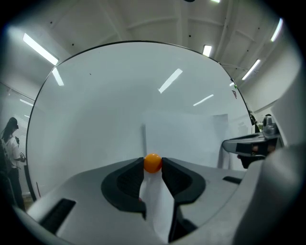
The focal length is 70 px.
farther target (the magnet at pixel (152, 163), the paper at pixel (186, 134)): The paper.
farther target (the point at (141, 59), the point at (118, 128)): The point at (141, 59).
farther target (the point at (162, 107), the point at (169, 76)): The point at (169, 76).
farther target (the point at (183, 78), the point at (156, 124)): The point at (183, 78).
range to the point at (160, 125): 140 mm.
